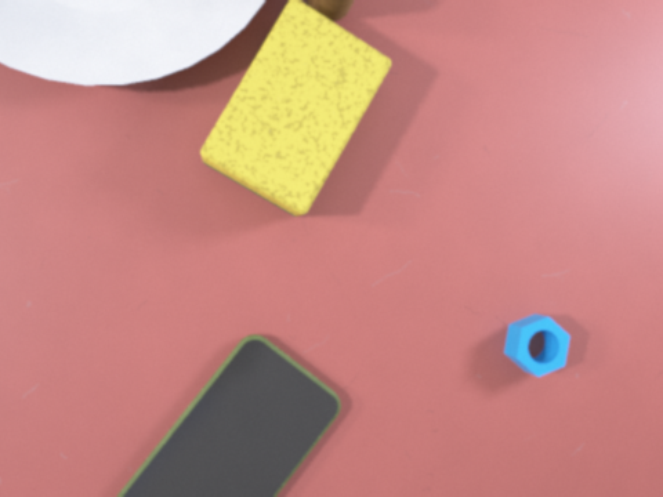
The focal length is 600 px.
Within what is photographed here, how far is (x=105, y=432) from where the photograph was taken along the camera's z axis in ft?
1.100

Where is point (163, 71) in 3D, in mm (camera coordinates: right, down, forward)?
(-89, -94, 317)

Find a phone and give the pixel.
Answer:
(241, 430)

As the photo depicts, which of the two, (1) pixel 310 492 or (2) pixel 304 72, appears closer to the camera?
(2) pixel 304 72

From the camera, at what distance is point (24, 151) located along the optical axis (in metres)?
0.327

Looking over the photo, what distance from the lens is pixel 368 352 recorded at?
1.186 feet

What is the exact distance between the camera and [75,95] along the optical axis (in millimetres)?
332

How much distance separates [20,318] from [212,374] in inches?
4.28

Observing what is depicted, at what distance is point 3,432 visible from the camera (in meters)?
0.326

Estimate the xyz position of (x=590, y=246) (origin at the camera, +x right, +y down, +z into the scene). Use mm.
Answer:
(167, -1, 387)

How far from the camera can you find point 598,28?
0.387 metres

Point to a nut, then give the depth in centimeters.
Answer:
(550, 349), 37.4 centimeters

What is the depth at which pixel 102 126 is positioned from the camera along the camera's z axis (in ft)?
1.098

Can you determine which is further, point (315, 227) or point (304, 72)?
point (315, 227)

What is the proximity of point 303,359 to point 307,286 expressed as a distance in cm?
4.3

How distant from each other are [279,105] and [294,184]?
43mm

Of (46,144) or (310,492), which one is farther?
(310,492)

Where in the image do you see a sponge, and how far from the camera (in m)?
(294, 109), 0.321 m

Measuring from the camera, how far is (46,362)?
330 mm

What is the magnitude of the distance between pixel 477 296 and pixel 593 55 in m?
0.173
